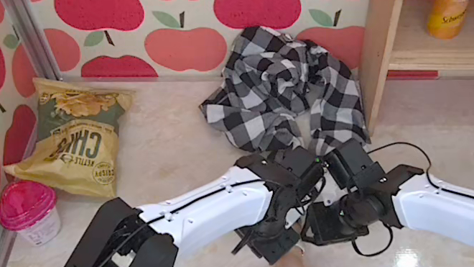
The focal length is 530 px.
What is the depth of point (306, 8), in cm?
113.2
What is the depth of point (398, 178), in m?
0.708
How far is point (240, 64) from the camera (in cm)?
115.2
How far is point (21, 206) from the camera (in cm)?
90.3
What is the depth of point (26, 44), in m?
1.158
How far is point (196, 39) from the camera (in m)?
1.184
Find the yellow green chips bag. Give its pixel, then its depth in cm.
(77, 126), 104.1 cm
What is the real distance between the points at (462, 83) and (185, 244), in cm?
92.1
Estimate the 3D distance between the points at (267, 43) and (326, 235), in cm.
50.3
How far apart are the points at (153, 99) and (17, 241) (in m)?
0.408
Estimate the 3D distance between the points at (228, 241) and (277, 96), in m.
0.332
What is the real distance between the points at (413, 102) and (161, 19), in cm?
59.0
